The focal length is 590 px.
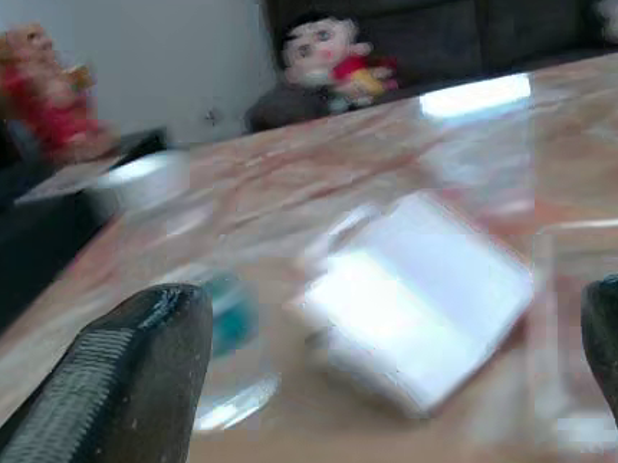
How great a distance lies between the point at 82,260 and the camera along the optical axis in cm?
58.1

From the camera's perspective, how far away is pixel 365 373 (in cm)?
28.5

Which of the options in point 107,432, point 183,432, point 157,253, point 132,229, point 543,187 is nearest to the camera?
point 107,432

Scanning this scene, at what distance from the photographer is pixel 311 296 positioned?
28.9 cm

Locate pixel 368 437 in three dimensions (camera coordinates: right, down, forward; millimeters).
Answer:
(25, 87, 241)

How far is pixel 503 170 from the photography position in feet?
1.66

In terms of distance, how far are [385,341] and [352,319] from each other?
0.02m

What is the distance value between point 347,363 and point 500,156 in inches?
12.62

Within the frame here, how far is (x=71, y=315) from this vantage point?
470mm

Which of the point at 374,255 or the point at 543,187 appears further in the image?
the point at 543,187

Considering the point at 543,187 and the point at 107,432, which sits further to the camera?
the point at 543,187

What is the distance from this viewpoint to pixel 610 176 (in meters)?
0.44

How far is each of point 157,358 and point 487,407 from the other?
211 millimetres

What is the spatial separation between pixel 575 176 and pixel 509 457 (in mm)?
304

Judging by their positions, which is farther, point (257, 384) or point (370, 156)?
point (370, 156)

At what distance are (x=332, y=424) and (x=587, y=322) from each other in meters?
0.19

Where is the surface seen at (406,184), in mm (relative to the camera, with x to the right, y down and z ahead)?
(90, -43, 538)

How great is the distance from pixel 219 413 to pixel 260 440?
0.04 m

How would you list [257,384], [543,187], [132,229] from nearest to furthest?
[257,384], [543,187], [132,229]

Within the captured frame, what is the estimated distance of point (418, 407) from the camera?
0.861 feet

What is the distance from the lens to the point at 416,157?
0.60m

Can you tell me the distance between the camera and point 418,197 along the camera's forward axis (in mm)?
340

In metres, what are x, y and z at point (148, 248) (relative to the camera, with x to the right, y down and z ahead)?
(-0.151, 0.016, 0.567)
